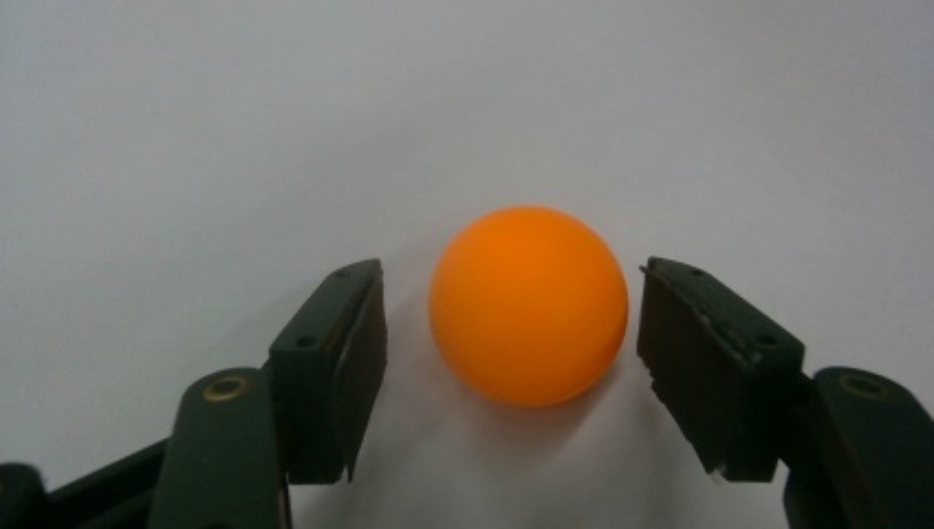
For the orange ball at column 529, row 300, the width is 3.7 cm.
